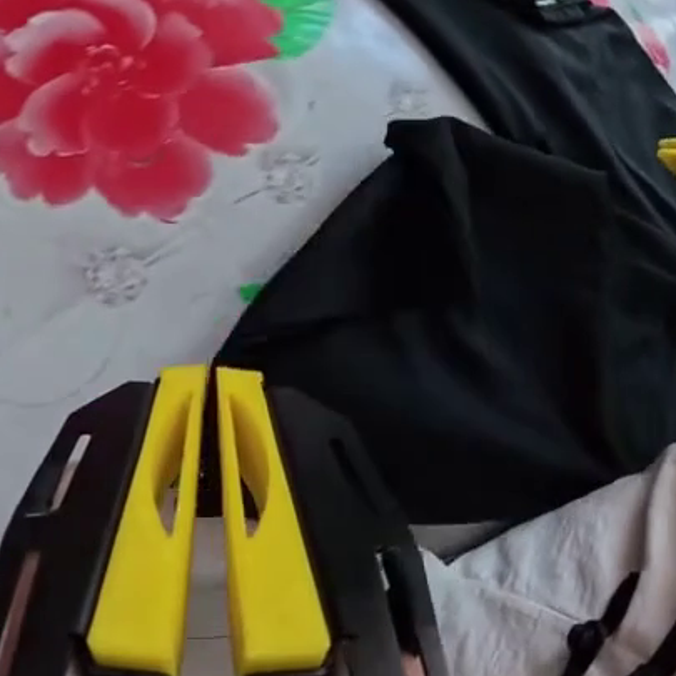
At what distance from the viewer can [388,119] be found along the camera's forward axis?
0.884 feet

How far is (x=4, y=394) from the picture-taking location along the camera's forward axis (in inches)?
6.91

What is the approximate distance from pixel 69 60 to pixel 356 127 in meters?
0.160

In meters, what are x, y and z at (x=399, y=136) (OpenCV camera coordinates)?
(0.039, -0.115, 0.260)

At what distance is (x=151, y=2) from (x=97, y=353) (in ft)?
0.638

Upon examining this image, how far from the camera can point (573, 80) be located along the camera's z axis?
1.153ft

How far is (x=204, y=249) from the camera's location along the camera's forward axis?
22.1 centimetres

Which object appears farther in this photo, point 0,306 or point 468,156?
point 468,156

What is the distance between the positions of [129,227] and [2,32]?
13.3cm

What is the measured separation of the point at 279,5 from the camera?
0.240m

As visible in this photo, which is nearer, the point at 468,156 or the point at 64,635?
the point at 64,635

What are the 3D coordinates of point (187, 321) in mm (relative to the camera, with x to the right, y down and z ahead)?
(-71, -9, 216)

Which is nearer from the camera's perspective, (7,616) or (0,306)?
(7,616)

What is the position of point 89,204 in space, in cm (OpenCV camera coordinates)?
(-11.5, -6.6, 19.6)

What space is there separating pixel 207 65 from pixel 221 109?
27mm

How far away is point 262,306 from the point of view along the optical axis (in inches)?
8.81

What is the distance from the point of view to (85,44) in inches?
7.57

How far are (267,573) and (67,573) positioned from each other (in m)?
0.032

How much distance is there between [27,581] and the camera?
0.055 metres

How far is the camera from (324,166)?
0.250 m

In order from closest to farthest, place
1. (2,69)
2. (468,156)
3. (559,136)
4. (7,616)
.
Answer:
(7,616) < (2,69) < (468,156) < (559,136)

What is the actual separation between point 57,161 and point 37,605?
20.7cm

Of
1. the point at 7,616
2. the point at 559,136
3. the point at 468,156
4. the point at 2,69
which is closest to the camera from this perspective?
the point at 7,616
